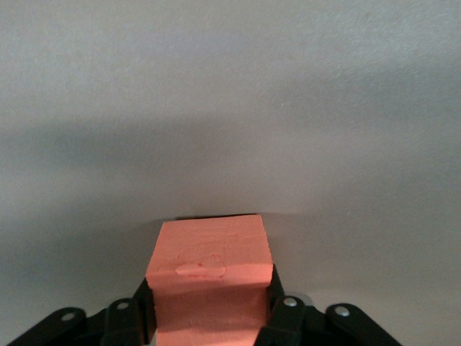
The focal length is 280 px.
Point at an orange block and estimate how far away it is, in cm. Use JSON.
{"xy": [209, 275], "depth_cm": 13.0}
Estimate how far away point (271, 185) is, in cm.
16.2
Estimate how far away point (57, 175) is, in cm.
16.7
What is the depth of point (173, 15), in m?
0.137
